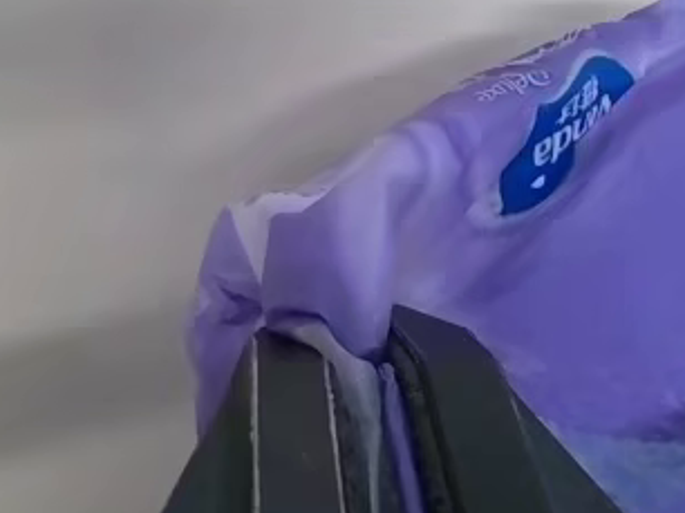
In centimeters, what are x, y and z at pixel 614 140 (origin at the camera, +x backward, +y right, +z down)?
(-13.1, 3.8, -1.6)

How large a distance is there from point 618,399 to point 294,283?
0.07m

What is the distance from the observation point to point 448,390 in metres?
0.07

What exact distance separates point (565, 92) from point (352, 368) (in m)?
0.06

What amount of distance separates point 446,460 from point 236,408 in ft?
0.06

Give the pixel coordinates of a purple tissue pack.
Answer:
(679,269)

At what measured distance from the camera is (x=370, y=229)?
8.7 centimetres

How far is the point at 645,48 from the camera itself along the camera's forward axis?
0.431 feet

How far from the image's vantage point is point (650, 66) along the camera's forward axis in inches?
5.16

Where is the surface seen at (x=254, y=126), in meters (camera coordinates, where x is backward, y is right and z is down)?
(-0.142, -0.014, -0.021)

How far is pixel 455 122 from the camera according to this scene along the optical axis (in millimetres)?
110

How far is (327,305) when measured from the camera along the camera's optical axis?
8.3 centimetres

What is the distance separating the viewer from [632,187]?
13.6 cm

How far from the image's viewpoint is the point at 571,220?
0.13 m
